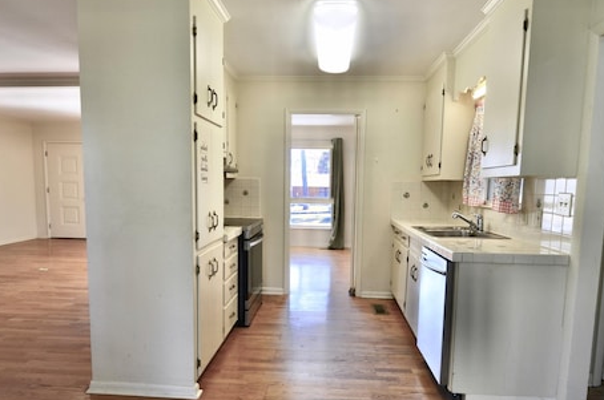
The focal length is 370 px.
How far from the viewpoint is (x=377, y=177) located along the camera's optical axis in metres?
4.10

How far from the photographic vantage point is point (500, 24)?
233 centimetres

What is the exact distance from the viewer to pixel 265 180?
409 centimetres

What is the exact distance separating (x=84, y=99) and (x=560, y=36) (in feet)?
8.25

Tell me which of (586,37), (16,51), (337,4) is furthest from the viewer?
(16,51)

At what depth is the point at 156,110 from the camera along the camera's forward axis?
2015 millimetres

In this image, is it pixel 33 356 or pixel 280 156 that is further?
pixel 280 156

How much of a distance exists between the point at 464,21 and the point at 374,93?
1.38 metres

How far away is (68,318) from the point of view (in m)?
3.24

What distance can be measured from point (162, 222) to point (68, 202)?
21.6 ft

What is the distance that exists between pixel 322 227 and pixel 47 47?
205 inches

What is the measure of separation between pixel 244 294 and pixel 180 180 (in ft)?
4.81

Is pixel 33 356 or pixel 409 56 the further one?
pixel 409 56

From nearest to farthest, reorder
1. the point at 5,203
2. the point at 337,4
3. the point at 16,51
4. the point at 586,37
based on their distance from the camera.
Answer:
the point at 586,37, the point at 337,4, the point at 16,51, the point at 5,203

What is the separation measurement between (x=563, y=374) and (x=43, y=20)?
4069mm

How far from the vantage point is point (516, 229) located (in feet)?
8.85

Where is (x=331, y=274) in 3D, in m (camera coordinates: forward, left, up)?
(5.17, -0.40, -1.04)

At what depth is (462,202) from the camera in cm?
367

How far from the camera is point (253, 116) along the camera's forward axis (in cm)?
409

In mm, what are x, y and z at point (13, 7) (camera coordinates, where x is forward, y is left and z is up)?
(2500, 1954, 1302)

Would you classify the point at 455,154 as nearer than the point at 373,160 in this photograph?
Yes

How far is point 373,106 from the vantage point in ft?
13.4

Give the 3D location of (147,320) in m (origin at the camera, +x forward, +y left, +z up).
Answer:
(2.07, 0.89, -0.70)
